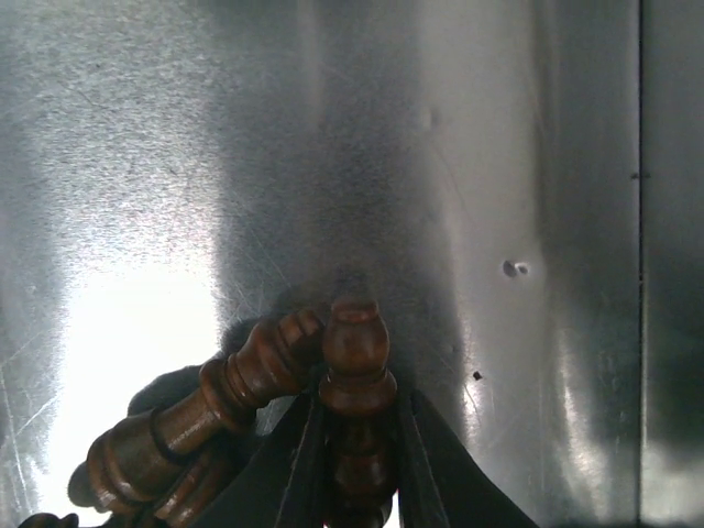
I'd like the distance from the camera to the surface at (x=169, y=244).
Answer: 9.2 cm.
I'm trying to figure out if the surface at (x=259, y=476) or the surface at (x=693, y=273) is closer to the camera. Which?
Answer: The surface at (x=259, y=476).
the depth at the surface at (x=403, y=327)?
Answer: 9.6 cm.
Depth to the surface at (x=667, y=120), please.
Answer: 8.5 cm.
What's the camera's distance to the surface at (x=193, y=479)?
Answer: 8.5 cm.
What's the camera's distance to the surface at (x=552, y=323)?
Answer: 9.6 cm.
